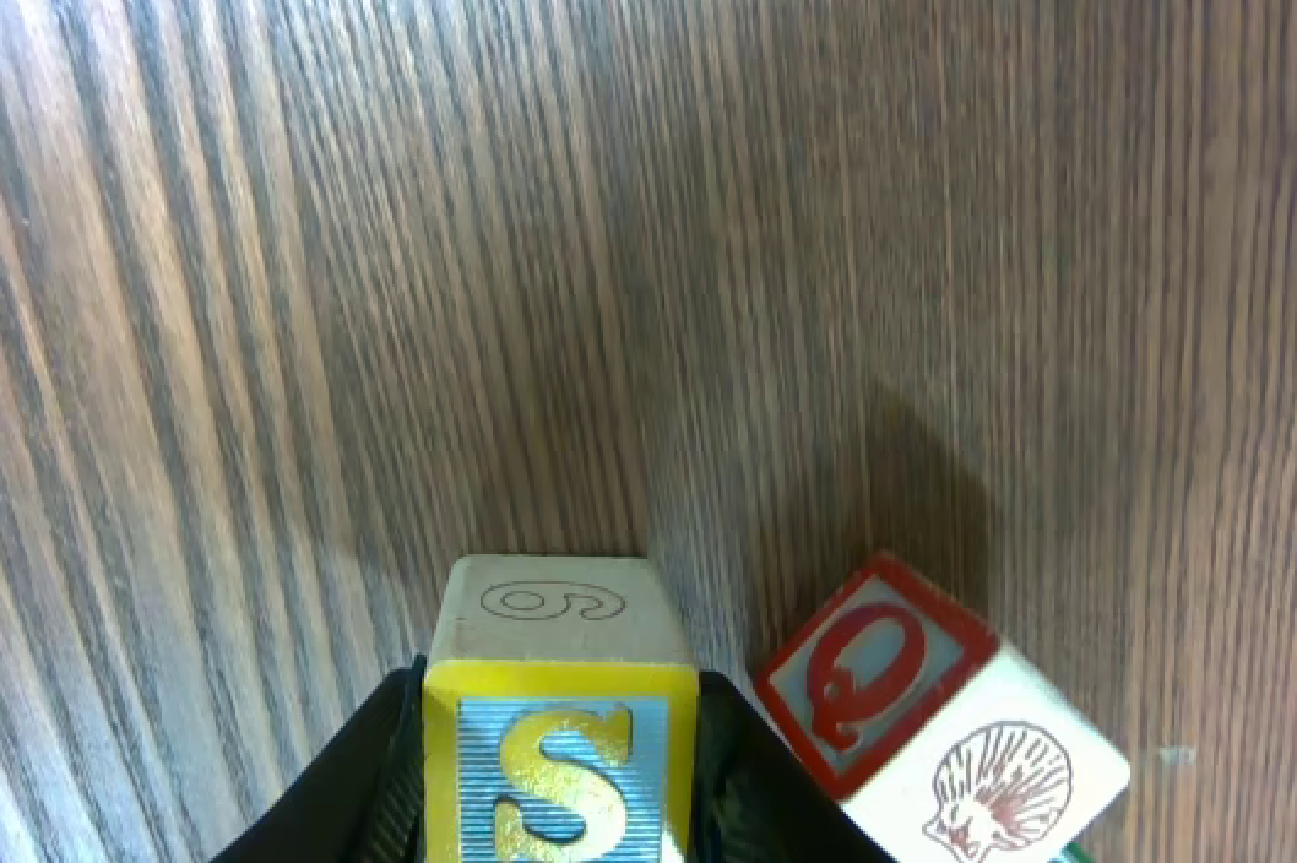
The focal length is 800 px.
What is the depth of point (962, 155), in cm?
10.9
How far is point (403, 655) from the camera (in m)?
0.115
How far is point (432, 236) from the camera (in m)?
0.101
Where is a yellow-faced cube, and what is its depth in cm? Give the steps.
Position in the image: (560, 687)
Endpoints: (422, 709), (697, 709)
Size in the image = 697 - 422 = 275 px
Actual size ~ 2.9 cm
Depth = focal length * actual size / size in the image = 800 * 2.9 / 275 = 8.4 cm
